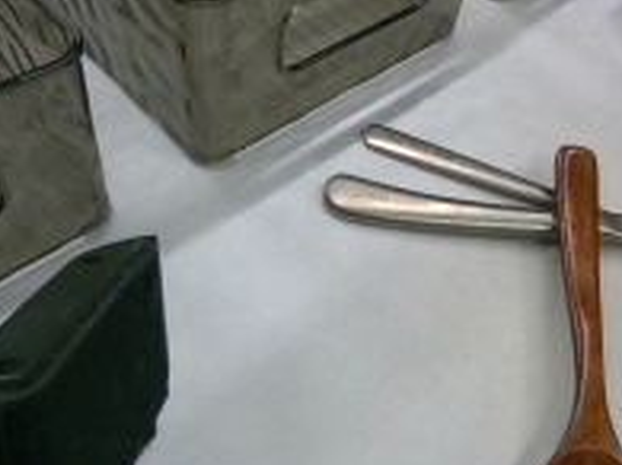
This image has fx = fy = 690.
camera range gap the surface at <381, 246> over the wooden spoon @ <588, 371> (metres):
0.042
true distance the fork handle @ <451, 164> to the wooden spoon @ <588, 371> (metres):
0.101
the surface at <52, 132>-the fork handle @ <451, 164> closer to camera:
surface at <52, 132>
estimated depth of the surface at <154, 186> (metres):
0.264
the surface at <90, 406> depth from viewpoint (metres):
0.076
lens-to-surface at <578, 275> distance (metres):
0.233
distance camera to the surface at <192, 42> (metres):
0.221
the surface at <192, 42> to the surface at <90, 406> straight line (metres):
0.166
